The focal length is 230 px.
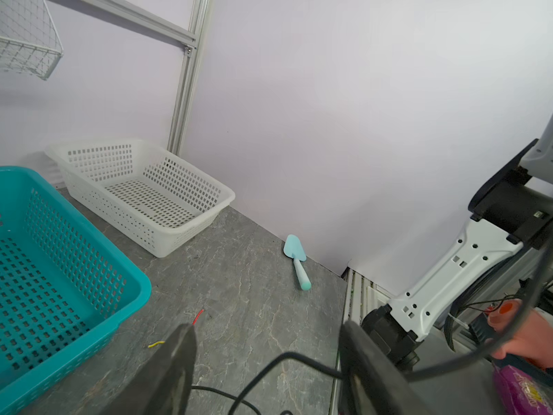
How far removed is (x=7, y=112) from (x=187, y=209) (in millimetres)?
389

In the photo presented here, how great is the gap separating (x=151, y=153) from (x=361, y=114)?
0.598 metres

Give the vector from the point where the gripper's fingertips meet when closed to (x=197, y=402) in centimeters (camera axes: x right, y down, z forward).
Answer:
(-10.4, 20.0, 22.3)

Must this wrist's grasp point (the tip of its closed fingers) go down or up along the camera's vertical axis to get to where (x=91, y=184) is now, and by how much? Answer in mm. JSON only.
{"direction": "up", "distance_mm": 90}

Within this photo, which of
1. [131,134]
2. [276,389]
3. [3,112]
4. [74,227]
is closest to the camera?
[74,227]

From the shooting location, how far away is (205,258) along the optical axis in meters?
0.537

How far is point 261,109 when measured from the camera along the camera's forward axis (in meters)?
0.717

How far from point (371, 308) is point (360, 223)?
22.0 cm

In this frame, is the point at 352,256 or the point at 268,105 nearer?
the point at 268,105

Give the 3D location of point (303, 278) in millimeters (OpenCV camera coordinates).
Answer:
(64, 163, 579)

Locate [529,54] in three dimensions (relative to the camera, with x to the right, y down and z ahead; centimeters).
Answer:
(52.5, -29.9, 51.0)

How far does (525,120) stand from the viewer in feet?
1.777

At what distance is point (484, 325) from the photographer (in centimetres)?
71.1

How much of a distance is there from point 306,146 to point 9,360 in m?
0.694

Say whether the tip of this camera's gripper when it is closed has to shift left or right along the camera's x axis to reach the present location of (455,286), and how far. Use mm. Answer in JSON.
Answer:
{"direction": "right", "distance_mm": 270}

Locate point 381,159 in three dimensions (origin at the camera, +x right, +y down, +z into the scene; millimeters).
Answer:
(285, -123, 652)

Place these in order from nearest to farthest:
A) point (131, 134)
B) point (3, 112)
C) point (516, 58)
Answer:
1. point (3, 112)
2. point (516, 58)
3. point (131, 134)

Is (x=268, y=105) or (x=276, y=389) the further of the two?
(x=268, y=105)

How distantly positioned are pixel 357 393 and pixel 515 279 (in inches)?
30.07

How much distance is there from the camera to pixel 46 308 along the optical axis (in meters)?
0.322

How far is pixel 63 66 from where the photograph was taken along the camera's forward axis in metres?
0.457

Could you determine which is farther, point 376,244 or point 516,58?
point 376,244

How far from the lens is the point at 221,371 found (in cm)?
36.2

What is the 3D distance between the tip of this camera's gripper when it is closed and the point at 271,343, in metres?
0.390

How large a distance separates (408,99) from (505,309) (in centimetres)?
59.0

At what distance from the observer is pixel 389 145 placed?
2.086 ft

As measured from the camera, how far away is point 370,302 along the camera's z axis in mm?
664
